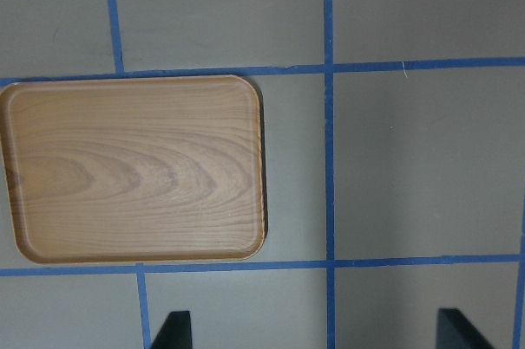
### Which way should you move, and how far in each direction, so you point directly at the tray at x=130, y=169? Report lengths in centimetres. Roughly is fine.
Left 19 centimeters; up 3 centimeters

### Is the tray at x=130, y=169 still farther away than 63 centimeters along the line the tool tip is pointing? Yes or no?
No

